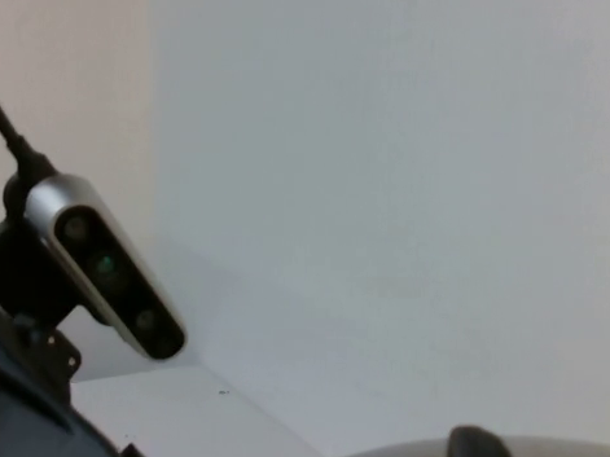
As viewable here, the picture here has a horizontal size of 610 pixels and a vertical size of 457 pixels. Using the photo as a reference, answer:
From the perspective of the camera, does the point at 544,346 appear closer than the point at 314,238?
Yes

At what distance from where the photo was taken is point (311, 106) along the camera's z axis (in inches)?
30.18

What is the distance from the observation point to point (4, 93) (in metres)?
0.945

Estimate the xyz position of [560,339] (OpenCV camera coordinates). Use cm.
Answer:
(17.9, 7.8, 55.2)

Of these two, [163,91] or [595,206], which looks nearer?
[595,206]

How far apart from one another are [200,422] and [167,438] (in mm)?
56

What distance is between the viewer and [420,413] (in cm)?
69.3

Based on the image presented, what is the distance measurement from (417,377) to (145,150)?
53.9 centimetres

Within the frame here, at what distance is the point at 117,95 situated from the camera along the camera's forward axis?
1023 mm

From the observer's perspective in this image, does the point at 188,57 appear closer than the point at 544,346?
No

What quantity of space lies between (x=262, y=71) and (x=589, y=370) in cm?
46.1

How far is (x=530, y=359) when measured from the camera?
577 mm

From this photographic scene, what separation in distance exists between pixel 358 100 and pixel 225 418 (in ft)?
1.520

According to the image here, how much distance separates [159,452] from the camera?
2.891 feet

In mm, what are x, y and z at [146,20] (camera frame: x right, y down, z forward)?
(-202, -266, 1026)

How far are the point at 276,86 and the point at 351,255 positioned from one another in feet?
0.651

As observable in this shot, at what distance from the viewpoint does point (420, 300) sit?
0.671 meters

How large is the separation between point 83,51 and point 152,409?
456mm

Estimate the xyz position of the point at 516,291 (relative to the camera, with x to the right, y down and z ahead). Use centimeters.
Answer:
(15.6, 4.7, 57.9)

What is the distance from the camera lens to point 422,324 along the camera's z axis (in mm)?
672

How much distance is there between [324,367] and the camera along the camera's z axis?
0.812 metres
